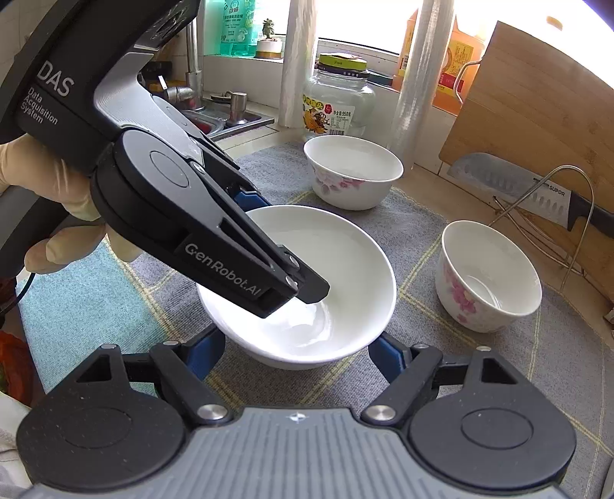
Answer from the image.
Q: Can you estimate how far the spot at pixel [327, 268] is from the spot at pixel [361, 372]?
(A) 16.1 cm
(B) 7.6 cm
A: (B) 7.6 cm
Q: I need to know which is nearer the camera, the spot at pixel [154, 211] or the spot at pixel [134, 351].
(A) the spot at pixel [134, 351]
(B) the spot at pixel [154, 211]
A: (B) the spot at pixel [154, 211]
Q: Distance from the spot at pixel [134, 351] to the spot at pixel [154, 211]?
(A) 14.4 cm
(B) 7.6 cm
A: (A) 14.4 cm
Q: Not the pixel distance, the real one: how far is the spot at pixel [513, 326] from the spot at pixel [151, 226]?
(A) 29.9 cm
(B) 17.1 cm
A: (A) 29.9 cm
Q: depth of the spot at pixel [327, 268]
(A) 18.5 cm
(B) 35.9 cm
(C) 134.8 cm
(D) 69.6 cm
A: (A) 18.5 cm
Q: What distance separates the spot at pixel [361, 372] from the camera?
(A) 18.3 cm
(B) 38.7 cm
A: (A) 18.3 cm
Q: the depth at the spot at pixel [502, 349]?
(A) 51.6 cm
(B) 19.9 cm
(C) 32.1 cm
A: (B) 19.9 cm
